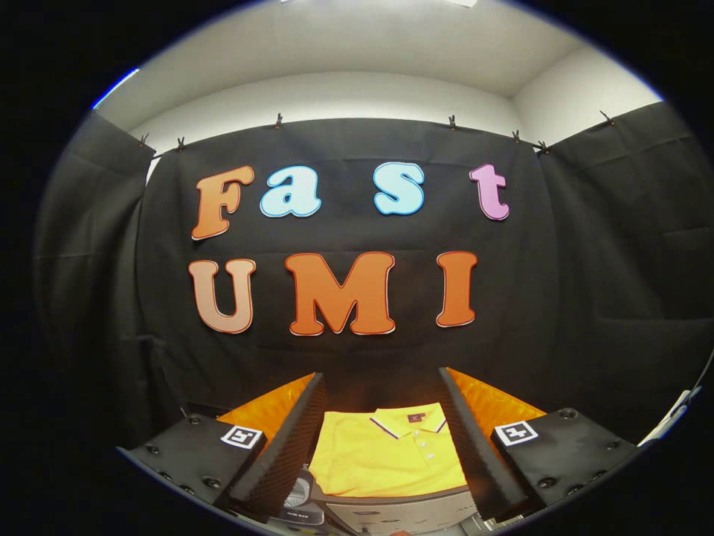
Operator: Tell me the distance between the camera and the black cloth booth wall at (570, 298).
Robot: 73.2 cm
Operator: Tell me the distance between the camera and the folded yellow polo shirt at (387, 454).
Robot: 31.4 cm
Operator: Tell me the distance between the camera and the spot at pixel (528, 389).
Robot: 75.0 cm
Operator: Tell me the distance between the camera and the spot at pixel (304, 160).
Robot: 90.6 cm
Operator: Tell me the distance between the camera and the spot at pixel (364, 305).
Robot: 82.5 cm
